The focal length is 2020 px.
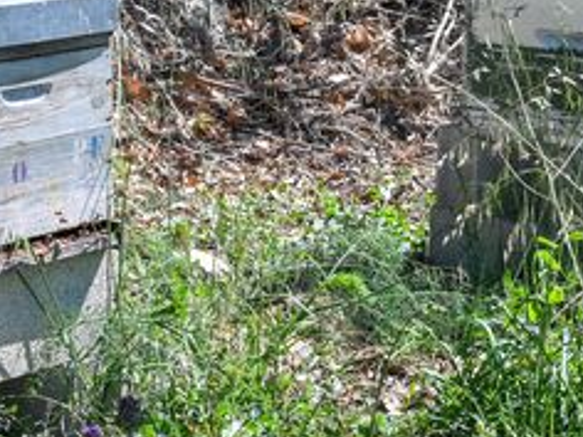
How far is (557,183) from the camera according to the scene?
5809mm

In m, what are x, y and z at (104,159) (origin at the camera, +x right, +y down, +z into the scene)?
(-0.45, -0.14, 4.82)

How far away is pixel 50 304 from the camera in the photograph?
4.74 m

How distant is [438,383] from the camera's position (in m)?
4.82

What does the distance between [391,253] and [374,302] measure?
65 centimetres

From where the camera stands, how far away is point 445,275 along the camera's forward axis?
6.13 m

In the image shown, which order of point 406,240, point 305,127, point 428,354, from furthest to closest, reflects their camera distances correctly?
1. point 305,127
2. point 406,240
3. point 428,354

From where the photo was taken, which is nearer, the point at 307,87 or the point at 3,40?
the point at 3,40

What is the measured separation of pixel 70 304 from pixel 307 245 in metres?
1.40

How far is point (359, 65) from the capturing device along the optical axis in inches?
333

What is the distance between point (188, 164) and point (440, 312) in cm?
236

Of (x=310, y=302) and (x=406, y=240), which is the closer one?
(x=310, y=302)

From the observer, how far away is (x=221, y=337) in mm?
4817

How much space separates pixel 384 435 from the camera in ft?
15.2

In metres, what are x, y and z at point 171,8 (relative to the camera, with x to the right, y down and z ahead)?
(-0.49, -0.86, 8.28)

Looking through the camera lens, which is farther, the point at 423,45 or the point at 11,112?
the point at 423,45

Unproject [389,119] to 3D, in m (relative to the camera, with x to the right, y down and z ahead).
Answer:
(0.40, -0.40, 8.25)

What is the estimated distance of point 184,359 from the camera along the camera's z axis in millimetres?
4701

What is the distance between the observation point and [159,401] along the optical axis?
466cm

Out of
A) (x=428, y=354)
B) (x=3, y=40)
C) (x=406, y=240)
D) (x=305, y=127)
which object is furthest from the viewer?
(x=305, y=127)

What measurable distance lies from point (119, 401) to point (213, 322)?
464 millimetres

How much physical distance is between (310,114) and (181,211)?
1.64 meters

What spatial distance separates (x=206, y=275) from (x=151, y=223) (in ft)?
3.06
